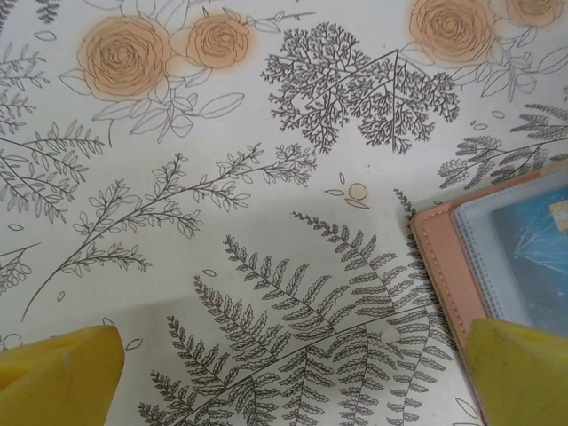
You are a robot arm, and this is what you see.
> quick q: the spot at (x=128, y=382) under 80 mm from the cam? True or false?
False.
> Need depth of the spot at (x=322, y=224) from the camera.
Approximately 14.0 cm.
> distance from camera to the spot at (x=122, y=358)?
Approximately 9.6 cm.
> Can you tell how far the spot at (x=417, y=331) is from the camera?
Approximately 13.5 cm.
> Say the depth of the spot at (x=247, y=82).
Approximately 14.9 cm.
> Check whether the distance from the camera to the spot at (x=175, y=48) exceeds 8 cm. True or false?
True.
